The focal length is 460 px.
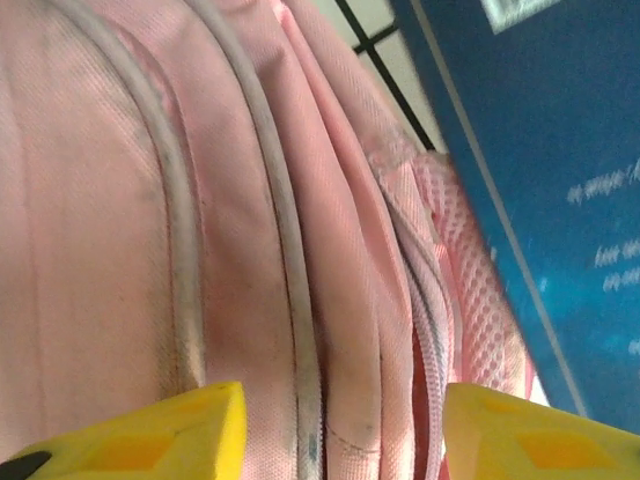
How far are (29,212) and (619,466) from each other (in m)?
0.125

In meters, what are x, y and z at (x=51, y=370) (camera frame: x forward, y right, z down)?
(0.106, -0.061, 0.030)

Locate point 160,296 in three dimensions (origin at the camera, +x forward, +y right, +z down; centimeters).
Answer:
(11.0, -3.8, 1.3)

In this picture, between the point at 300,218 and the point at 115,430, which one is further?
the point at 300,218

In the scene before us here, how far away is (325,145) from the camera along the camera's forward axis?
123 mm

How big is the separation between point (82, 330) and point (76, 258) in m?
0.017

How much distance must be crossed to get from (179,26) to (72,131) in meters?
0.039

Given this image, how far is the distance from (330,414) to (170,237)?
0.194 ft

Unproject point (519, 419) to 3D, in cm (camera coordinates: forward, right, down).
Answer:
(7.3, 3.2, 2.9)

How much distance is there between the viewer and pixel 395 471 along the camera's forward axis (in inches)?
4.46

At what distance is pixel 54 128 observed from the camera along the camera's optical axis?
112 millimetres

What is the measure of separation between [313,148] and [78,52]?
0.202ft

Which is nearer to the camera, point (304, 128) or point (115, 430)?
point (115, 430)

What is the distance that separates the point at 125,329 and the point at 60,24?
0.076m

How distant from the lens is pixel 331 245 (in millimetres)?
119

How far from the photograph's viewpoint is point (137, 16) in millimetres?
117

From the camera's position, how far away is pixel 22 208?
0.359 feet

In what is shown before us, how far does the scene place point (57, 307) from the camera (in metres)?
0.108

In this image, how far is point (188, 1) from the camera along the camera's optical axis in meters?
0.122

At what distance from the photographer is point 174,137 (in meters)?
0.114
